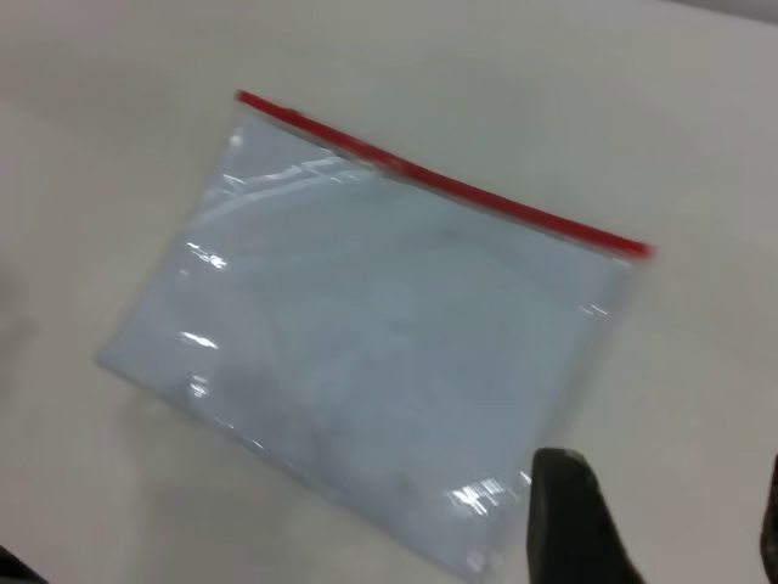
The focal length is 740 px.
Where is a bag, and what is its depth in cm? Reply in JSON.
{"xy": [377, 327], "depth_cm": 49.2}
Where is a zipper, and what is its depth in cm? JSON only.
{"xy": [449, 184], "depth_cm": 52.2}
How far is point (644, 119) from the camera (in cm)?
51.4
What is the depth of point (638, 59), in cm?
53.7
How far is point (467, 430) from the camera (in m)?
0.451
